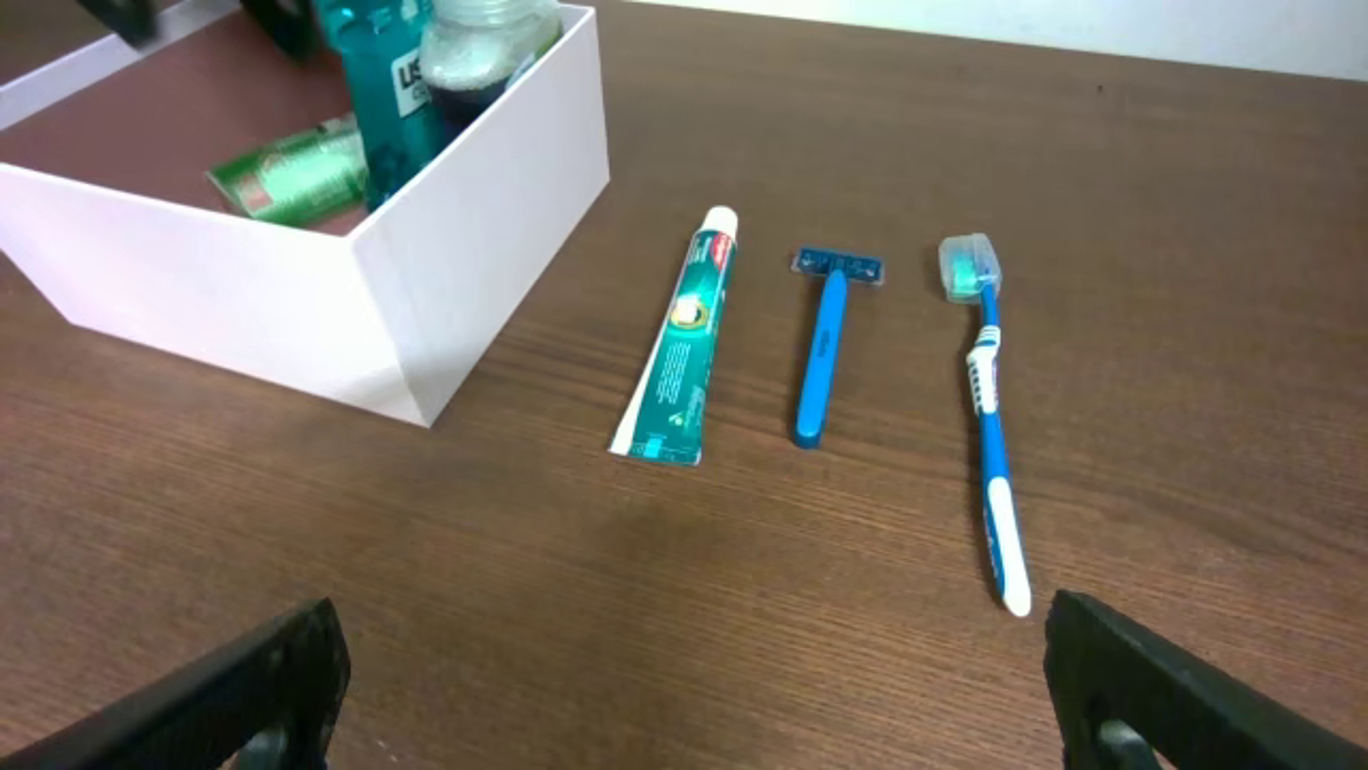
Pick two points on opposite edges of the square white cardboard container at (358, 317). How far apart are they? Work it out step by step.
Actual span ≈ 25.1 cm
Edges: (89, 329), (604, 186)
Span in pixels = √((604 - 89)² + (329 - 186)²) = 534 px
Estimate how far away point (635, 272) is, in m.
0.343
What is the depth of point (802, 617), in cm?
22.7
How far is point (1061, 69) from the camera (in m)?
0.495
